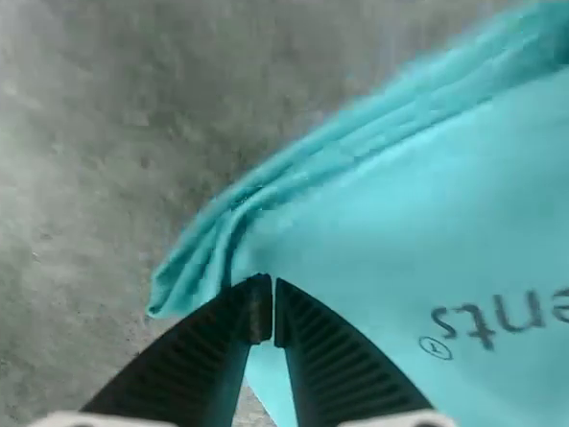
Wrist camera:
Find the distance between the spot at (41, 129) and the camera.
1) 6 cm
2) 13 cm
3) 3 cm
4) 28 cm
2)
What is the depth value of the spot at (74, 125)?
1) 13 cm
2) 6 cm
1)
the depth at the spot at (275, 123)?
1) 24 cm
2) 13 cm
3) 44 cm
2)
Looking at this photo, what's the depth of the spot at (474, 177)?
1) 45 cm
2) 12 cm
3) 29 cm
4) 19 cm
2)
Which of the spot at (336, 18) and the spot at (387, 393) is the camera farther from?
1) the spot at (387, 393)
2) the spot at (336, 18)
2)
